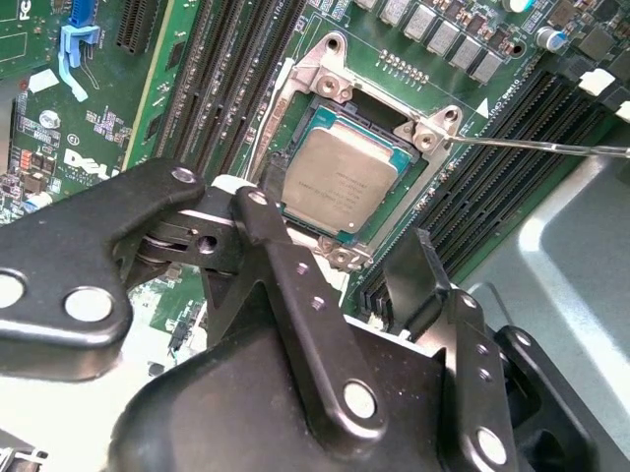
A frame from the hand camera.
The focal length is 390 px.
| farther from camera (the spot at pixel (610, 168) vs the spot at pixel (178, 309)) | the spot at pixel (178, 309) |
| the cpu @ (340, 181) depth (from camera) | 17 cm |
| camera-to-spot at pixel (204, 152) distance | 17 cm |
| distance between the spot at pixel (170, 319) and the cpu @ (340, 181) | 14 cm |
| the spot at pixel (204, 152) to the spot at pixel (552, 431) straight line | 15 cm |
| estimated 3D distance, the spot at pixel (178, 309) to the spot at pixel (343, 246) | 11 cm |
